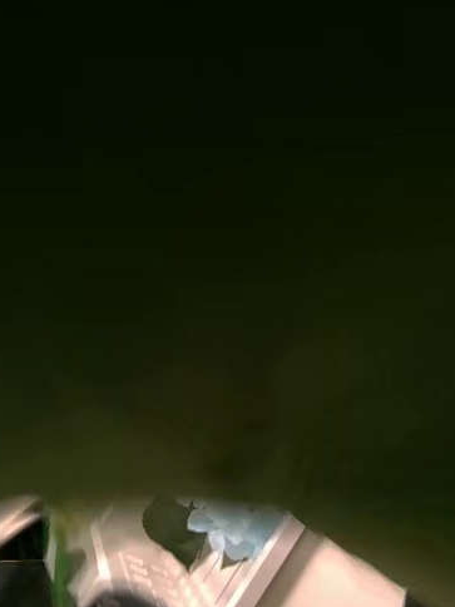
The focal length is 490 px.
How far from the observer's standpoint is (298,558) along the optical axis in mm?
510

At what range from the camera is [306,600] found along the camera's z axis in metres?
0.465

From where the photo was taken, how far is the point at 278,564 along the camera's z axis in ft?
1.616

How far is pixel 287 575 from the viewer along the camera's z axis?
505 millimetres

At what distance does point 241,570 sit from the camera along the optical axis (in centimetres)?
55.0

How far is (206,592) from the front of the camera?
1.876 feet
